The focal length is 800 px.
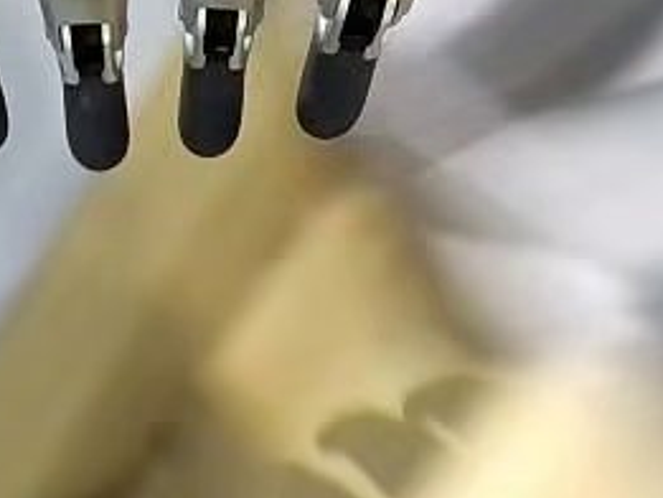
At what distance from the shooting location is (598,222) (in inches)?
10.19

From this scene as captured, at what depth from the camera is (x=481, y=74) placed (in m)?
0.277

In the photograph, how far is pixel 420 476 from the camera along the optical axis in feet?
0.826

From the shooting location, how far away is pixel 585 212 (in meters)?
0.261

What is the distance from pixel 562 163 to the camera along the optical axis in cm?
26.6

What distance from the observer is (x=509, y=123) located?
27.2 centimetres

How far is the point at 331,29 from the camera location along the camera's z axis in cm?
15.3

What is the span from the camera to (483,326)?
26.1cm
